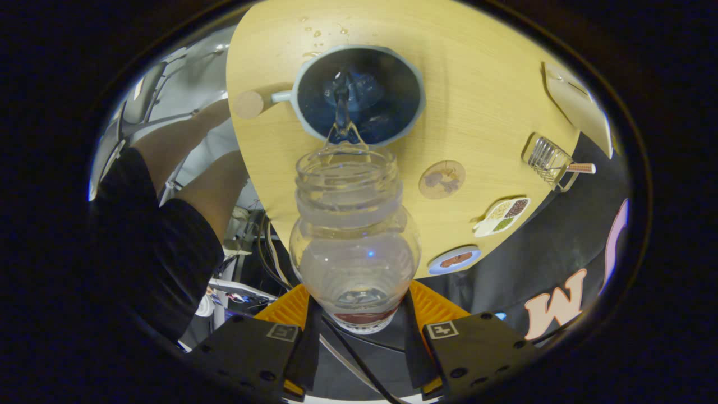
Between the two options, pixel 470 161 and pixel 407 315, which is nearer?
pixel 407 315

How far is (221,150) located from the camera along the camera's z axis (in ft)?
3.02

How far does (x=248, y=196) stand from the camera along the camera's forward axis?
1.29 m

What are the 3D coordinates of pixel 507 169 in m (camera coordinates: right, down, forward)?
(0.280, -0.088, 0.269)

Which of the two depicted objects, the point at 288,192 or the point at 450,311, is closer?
the point at 450,311

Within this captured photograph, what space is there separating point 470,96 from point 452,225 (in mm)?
318

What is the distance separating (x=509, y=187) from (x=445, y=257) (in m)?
0.31

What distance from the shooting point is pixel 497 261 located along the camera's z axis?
67.8cm

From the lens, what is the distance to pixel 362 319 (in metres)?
0.10

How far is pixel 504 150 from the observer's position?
0.23 meters

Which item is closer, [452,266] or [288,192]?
[288,192]

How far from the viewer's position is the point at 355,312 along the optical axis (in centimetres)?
8.9

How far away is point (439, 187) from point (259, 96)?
0.971 feet

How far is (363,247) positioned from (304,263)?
0.104ft

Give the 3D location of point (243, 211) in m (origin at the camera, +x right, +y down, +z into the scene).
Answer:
(-1.041, 0.028, 1.358)

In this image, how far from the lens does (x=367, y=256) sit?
0.254 feet

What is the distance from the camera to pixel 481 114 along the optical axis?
7.45 inches
